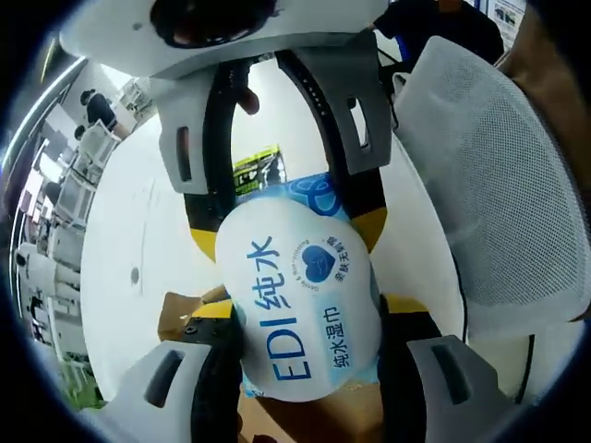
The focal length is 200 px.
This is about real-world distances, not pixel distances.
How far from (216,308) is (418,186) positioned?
0.306 meters

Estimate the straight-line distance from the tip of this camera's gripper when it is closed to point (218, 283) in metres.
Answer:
0.199

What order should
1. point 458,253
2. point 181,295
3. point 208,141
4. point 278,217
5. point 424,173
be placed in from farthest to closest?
1. point 424,173
2. point 458,253
3. point 181,295
4. point 278,217
5. point 208,141

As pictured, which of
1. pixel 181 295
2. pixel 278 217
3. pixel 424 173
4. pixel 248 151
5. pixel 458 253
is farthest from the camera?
pixel 248 151

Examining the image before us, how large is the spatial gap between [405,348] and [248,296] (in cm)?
7.2

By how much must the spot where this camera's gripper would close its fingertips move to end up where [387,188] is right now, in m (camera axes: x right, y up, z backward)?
(0.129, 0.090, -0.153)

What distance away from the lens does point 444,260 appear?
22.1 cm

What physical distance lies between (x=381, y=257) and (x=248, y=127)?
1.196ft

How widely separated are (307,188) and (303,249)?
3.1 centimetres

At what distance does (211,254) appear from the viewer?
0.106 metres

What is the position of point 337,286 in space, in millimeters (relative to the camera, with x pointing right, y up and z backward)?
(15, -31, -81)

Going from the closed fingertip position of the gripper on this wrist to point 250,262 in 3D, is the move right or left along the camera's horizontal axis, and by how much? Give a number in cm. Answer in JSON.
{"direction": "left", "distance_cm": 2.2}

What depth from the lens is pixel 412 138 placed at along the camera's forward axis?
29.0 centimetres

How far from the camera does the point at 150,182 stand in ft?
1.316

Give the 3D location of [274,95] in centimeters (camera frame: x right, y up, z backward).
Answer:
(-7.3, 30.0, -42.4)

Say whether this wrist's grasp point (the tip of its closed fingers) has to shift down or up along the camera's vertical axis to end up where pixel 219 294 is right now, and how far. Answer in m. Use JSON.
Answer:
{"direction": "down", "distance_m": 0.029}

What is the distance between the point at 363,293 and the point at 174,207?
1.312ft

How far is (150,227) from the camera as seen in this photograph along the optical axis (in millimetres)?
339

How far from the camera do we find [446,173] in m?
0.234

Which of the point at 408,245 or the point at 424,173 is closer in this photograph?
the point at 408,245

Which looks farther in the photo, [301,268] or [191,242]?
[191,242]

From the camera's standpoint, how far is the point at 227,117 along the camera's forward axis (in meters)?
0.076

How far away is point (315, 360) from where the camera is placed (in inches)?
2.79

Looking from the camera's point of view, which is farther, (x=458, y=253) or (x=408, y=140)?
(x=408, y=140)

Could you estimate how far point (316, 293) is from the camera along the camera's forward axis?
0.080m

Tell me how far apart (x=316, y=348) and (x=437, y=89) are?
344mm

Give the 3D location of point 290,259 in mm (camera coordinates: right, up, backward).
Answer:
(-6, -20, -86)
